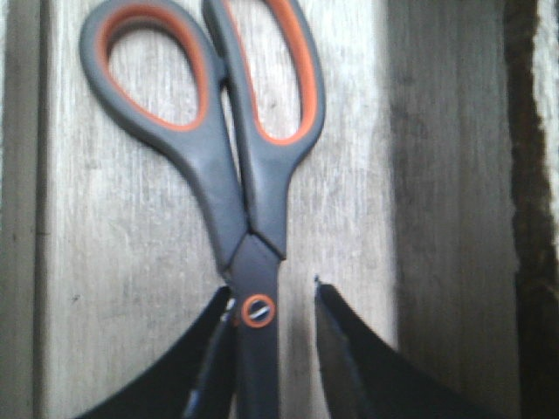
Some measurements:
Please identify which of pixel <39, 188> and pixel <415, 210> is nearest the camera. pixel <39, 188>
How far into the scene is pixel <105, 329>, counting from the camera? 13.6 cm
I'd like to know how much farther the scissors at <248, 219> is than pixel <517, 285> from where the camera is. 4.8 cm
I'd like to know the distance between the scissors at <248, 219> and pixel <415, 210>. 7.5 cm
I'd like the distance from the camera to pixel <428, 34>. 18.8 cm
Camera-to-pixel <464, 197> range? 18.3 cm
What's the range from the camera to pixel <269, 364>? 13.7 cm
